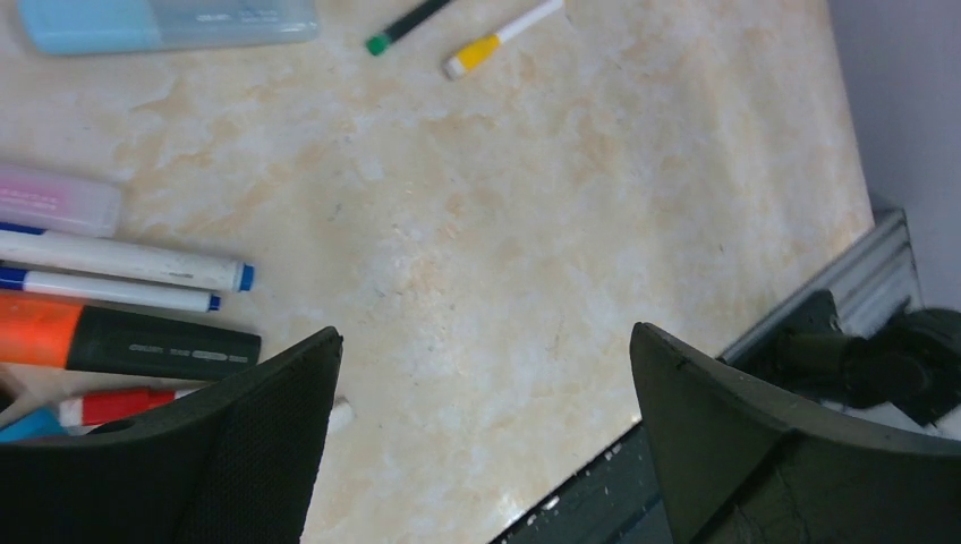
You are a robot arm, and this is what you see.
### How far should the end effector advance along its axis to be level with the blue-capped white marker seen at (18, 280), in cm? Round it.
4cm

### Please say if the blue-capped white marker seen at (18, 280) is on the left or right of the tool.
left

